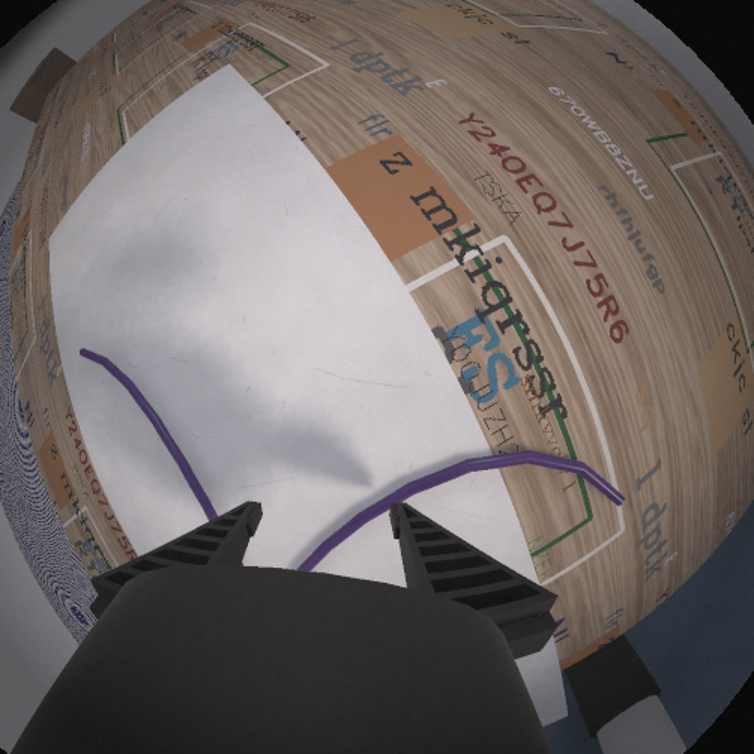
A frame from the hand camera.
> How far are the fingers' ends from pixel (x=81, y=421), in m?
0.20
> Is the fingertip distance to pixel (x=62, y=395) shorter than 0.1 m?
No.
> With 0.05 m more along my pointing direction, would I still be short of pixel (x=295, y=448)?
No.
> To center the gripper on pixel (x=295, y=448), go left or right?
left
